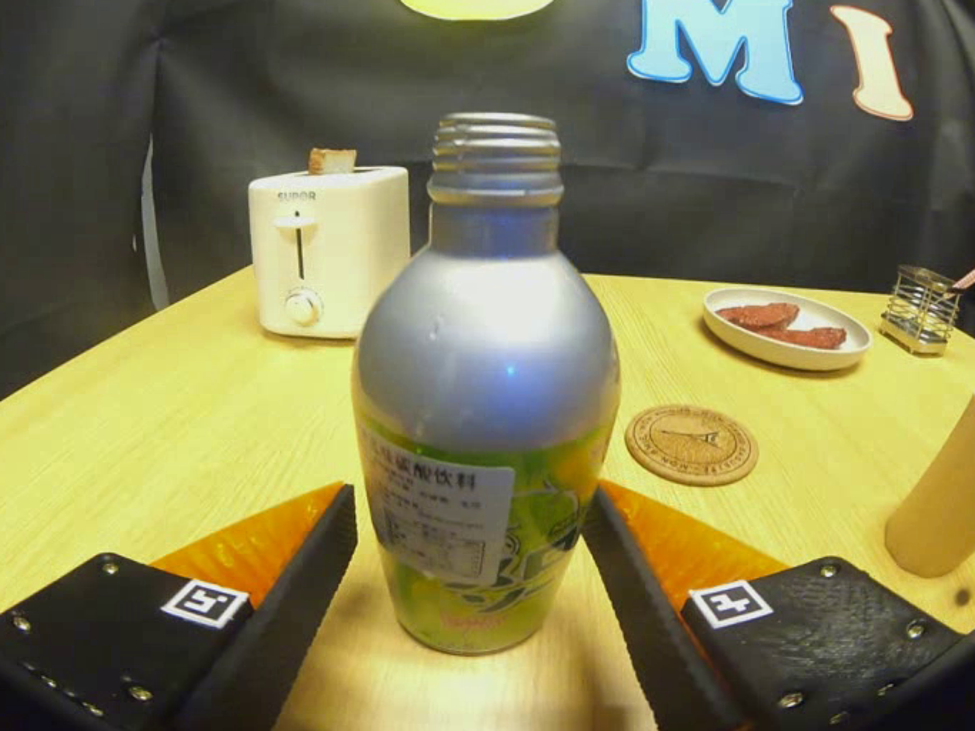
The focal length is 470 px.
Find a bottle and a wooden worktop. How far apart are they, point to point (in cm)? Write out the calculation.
Bottle: pixel (484, 391), depth ≈ 8.5 cm
Wooden worktop: pixel (120, 449), depth ≈ 22.5 cm
Difference in the image plane ≈ 24.9 cm
Depth difference = 22.5 - 8.5 = 14.0 cm
Distance = √(difference in the image plane² + depth difference²) = √(24.9² + 14.0²) = 28.6 cm
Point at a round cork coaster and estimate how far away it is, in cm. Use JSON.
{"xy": [691, 444], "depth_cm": 25.9}
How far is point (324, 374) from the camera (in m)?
0.337
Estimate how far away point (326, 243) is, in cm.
36.3
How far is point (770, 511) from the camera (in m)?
0.198
